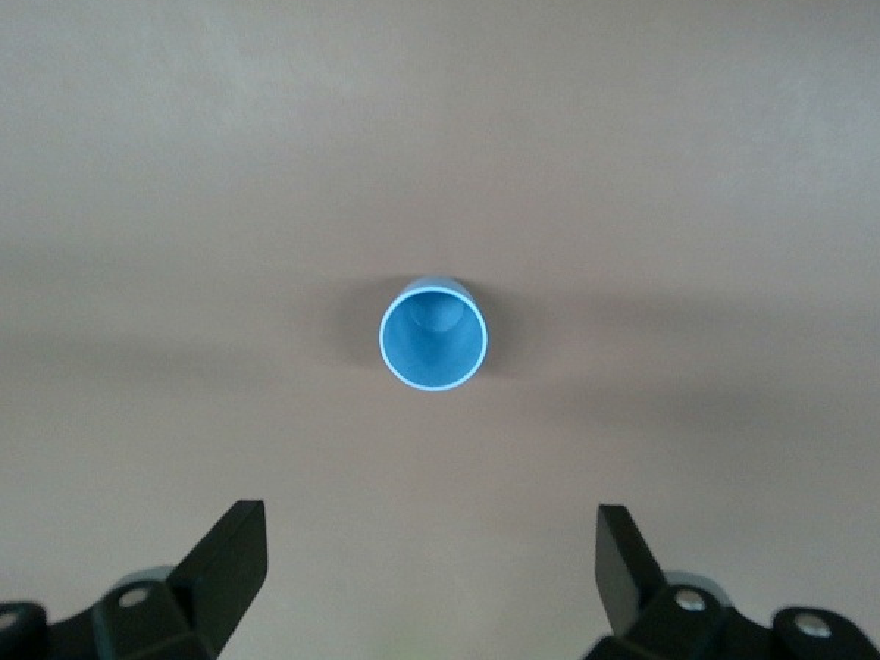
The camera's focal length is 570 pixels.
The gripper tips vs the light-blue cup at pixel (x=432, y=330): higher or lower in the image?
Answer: lower
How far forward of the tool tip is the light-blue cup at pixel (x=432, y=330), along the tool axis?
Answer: ~357 millimeters
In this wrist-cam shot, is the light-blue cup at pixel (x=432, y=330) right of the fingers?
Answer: nope
